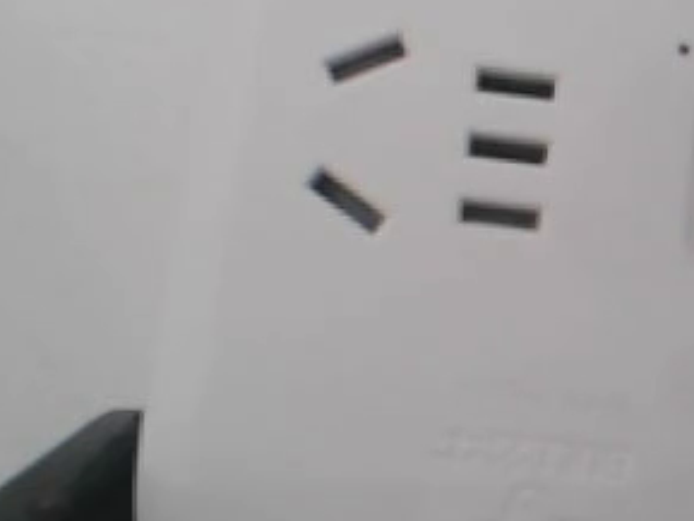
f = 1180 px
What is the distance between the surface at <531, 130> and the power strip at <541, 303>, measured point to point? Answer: 1.6cm
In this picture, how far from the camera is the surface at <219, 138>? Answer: 10.8cm
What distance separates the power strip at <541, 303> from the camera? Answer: 10.3cm
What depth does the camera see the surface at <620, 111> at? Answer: 10.5cm
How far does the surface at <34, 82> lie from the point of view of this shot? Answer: 14.5cm
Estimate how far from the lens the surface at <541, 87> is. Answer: 10.7cm
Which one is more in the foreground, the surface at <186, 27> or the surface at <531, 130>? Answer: The surface at <531, 130>
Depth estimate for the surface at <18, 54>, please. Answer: 14.5cm
